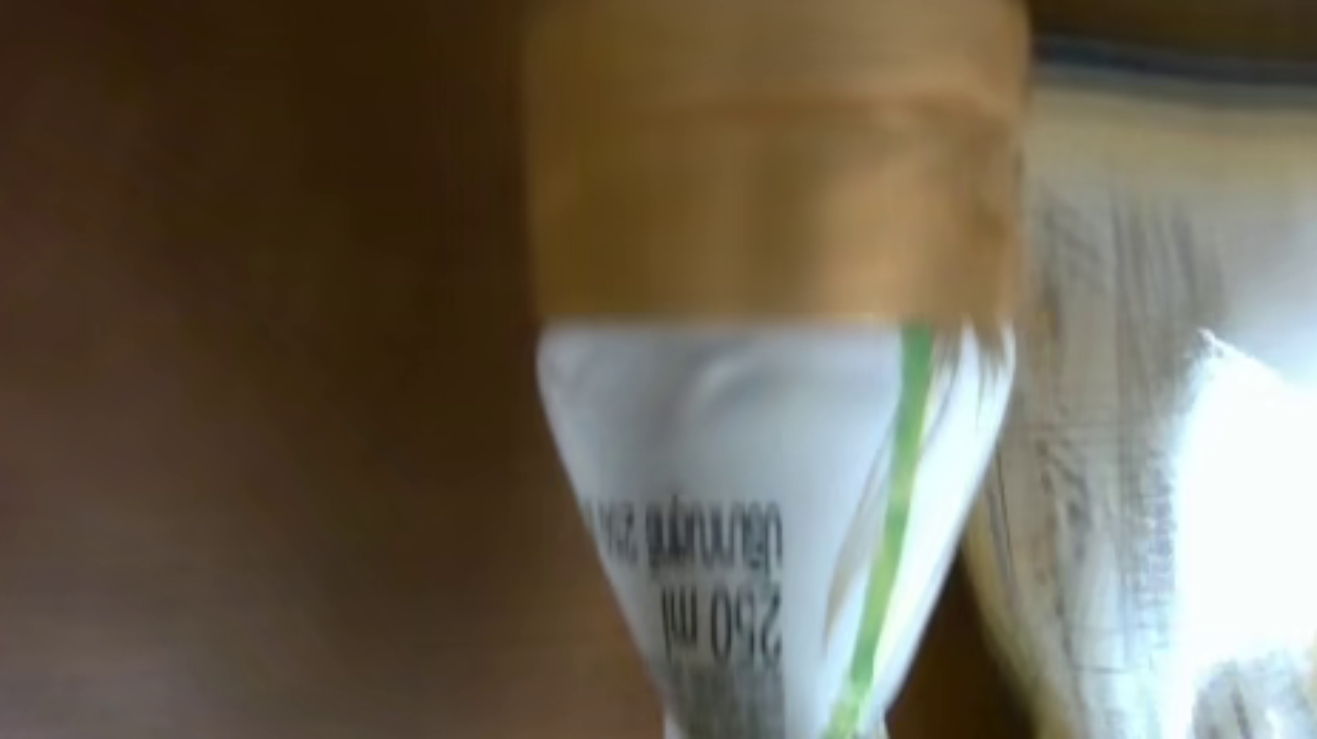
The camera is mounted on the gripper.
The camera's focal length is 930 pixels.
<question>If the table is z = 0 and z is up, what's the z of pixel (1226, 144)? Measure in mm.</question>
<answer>Roughly 35 millimetres.</answer>
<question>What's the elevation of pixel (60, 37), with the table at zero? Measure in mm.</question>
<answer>Roughly 0 millimetres.</answer>
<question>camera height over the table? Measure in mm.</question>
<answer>Roughly 164 millimetres.</answer>
